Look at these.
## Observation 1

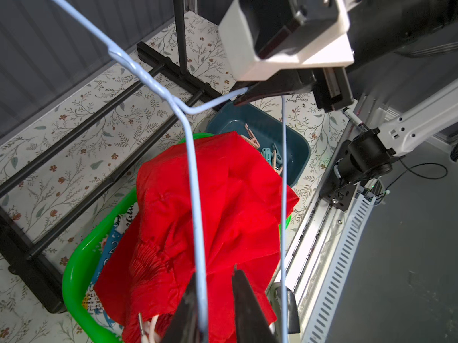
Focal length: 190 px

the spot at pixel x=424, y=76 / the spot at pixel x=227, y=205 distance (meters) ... 0.68
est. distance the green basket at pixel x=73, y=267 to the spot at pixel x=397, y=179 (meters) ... 0.76
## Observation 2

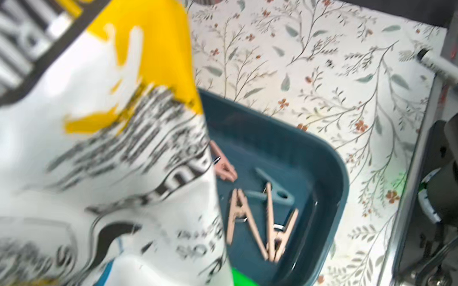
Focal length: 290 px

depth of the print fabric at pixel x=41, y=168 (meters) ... 0.09
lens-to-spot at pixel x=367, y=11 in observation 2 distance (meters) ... 0.48
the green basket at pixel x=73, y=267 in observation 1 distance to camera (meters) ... 0.29
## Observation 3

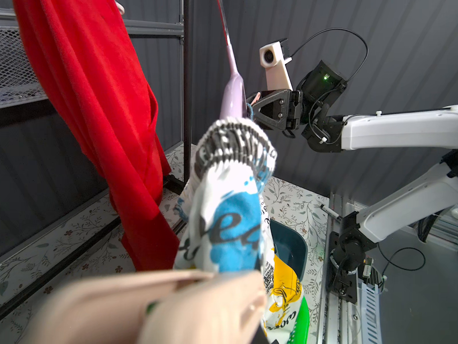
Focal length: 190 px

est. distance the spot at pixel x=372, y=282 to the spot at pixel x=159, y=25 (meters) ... 0.98
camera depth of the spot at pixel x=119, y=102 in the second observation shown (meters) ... 0.09
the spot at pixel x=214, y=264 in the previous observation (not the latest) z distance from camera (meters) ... 0.16
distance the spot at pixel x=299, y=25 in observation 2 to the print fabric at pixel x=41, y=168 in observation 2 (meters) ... 0.46
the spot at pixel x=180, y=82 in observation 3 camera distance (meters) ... 0.85
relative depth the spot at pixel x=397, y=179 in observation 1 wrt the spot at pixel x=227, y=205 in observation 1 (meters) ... 0.29
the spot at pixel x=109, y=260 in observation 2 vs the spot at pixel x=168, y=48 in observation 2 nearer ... spot at pixel x=168, y=48 in observation 2
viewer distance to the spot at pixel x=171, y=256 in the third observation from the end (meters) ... 0.21
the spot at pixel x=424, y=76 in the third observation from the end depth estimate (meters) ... 0.56
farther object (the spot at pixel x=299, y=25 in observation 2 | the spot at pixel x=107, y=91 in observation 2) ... spot at pixel x=299, y=25 in observation 2
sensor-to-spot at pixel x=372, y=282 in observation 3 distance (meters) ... 0.54
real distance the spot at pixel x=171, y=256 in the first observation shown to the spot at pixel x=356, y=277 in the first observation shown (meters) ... 0.43
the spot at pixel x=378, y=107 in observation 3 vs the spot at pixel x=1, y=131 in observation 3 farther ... spot at pixel x=378, y=107 in observation 3
